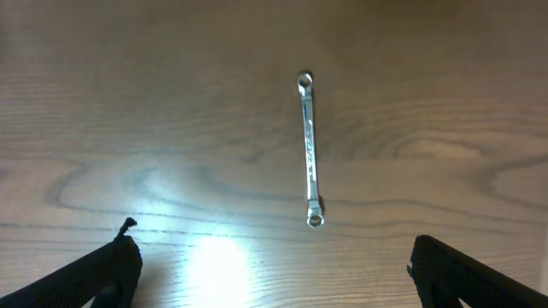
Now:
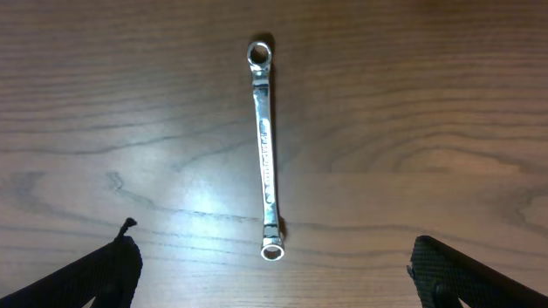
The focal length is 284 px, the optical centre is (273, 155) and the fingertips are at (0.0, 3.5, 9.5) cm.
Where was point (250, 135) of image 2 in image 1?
[298, 134]
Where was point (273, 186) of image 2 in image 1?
[315, 169]
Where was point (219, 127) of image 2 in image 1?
[276, 130]
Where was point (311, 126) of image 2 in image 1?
[337, 126]
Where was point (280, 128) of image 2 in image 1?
[318, 129]
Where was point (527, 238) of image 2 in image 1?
[499, 206]
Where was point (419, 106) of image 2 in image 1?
[405, 110]
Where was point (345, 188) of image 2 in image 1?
[363, 171]
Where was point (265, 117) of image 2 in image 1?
[310, 120]
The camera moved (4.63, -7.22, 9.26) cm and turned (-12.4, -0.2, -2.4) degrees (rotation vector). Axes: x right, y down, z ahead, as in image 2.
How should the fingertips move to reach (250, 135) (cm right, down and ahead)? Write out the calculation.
Match in image 1: (298, 134)
Lens distortion: small
With the camera's turn undone = (298, 134) rotated by (12.4, 0.2, 2.4) degrees = (302, 71)
Shift in y = 71 - 135 = -64 px
Pixels from centre = 71 - 155 = -84 px
Depth = (focal length * move down - pixels from centre * move ahead) / shift = (284 * (-7.22) - (-84) * 9.26) / (-64) = (-2050.48 - (-777.84)) / (-64) = -1272.64 / (-64) = 19.9 cm
Right of the camera = (x - centre x) * depth / focal length = (250 - 273) * 19.9 / 284 = -1.6 cm
Down from the camera = (y - centre y) * depth / focal length = (135 - 155) * 19.9 / 284 = -1.4 cm
From the fingertips = (right, down, depth) - fingertips = (-1.6, -1.4, 19.9) - (0.0, 3.5, 9.5) = (-1.6, -4.9, 10.4) cm
Between the fingers? no
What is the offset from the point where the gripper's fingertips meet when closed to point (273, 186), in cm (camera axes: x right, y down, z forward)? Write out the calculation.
Match in image 1: (315, 169)
Lens distortion: small
With the camera's turn undone = (315, 169) rotated by (12.4, 0.2, 2.4) degrees = (317, 109)
Shift in y = 109 - 186 = -77 px
Pixels from centre = 109 - 155 = -46 px
Depth = (focal length * move down - pixels from centre * move ahead) / shift = (284 * (-7.22) - (-46) * 9.26) / (-77) = (-2050.48 - (-425.96)) / (-77) = -1624.52 / (-77) = 21.1 cm
Right of the camera = (x - centre x) * depth / focal length = (273 - 273) * 21.1 / 284 = 0.0 cm
Down from the camera = (y - centre y) * depth / focal length = (186 - 155) * 21.1 / 284 = 2.3 cm
From the fingertips = (right, down, depth) - fingertips = (0.0, 2.3, 21.1) - (0.0, 3.5, 9.5) = (0.0, -1.2, 11.6) cm
Between the fingers? no
